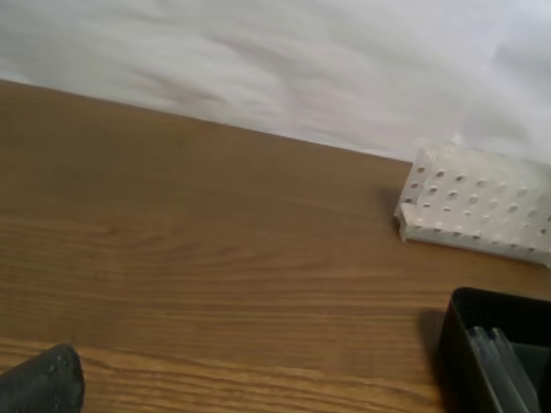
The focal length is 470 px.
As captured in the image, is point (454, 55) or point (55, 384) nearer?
point (55, 384)

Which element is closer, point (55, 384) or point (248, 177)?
point (55, 384)

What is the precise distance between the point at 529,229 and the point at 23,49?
0.62m

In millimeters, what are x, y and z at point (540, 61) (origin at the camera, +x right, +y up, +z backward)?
(341, 187, -577)

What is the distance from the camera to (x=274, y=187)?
514 millimetres

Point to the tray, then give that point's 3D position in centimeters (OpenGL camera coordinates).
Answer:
[463, 347], at (13.0, -9.7, -31.6)

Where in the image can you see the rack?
[490, 202]

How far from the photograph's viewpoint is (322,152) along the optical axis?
61.5 centimetres

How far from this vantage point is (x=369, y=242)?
1.509 feet

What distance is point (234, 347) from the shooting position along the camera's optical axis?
32.0cm

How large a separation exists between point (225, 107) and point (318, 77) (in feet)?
0.42

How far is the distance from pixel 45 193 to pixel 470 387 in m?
0.37

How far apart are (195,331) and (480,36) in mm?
491

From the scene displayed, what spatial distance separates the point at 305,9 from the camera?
0.55m

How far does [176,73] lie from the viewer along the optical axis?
596 millimetres

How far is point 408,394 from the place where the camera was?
31.3cm

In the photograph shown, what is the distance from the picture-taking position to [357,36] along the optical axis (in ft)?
1.86

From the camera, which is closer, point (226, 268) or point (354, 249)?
point (226, 268)

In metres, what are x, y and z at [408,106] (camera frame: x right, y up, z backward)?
(0.177, 0.133, -0.613)
